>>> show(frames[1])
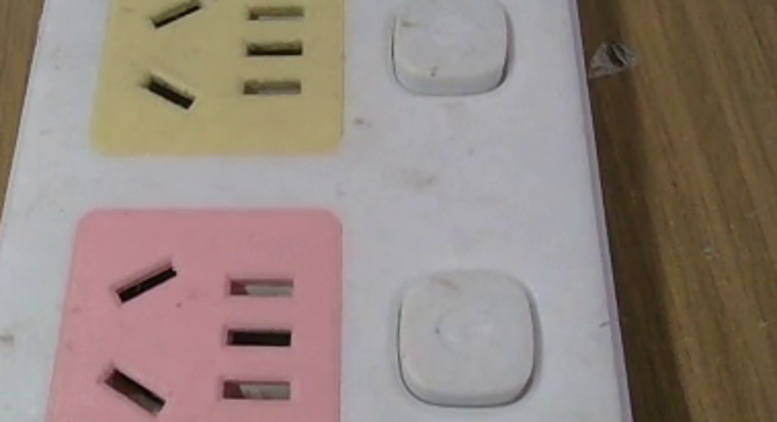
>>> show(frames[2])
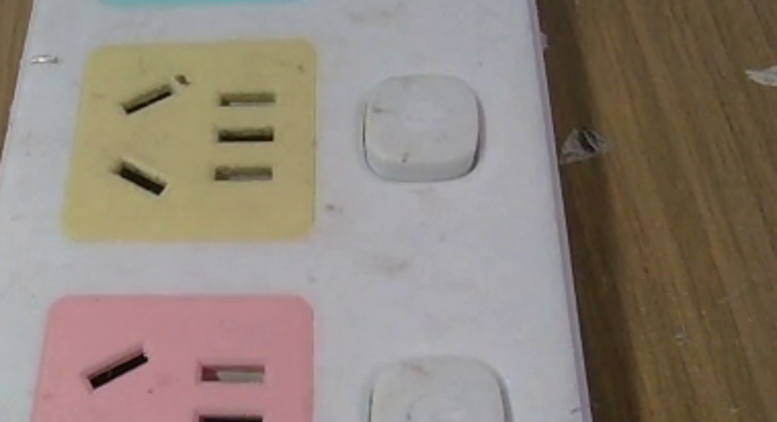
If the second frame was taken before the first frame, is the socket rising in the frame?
yes
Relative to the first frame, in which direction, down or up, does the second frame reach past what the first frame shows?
up
